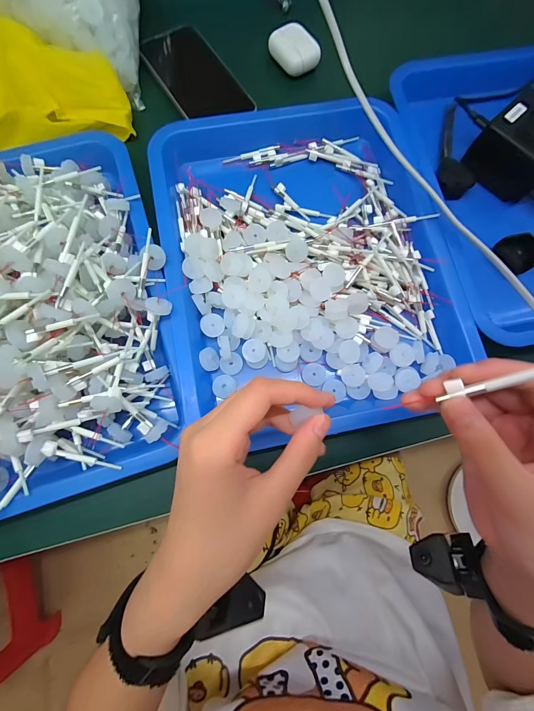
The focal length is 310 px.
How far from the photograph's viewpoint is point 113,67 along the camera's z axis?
32.4cm

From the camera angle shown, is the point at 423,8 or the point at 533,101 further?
the point at 423,8

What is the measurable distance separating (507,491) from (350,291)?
0.20 m

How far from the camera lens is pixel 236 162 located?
33.5cm

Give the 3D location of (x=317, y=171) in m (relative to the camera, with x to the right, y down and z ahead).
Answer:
(0.055, -0.201, 0.333)

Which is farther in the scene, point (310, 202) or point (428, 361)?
point (310, 202)

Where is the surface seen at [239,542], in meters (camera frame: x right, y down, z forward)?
(-0.014, 0.095, 0.154)

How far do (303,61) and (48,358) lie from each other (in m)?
0.41

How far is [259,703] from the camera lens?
0.25 meters

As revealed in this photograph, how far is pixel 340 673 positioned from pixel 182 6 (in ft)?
2.52

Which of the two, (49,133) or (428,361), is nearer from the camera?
(428,361)

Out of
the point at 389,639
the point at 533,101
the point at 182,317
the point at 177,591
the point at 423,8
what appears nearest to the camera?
the point at 177,591

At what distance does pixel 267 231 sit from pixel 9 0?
1.060 feet

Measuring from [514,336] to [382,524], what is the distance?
335 mm

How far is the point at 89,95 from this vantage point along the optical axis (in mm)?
317

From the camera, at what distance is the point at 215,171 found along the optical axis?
0.33 metres

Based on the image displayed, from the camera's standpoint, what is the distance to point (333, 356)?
277 mm

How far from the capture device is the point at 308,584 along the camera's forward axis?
367 millimetres

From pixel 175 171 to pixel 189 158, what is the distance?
19 mm

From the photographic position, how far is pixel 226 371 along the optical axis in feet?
0.91

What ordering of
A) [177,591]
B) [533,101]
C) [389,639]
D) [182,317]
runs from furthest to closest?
1. [389,639]
2. [533,101]
3. [182,317]
4. [177,591]

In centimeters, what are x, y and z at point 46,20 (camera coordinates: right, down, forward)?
(-21.4, -32.5, 29.6)

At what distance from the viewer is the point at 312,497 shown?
1.780 ft
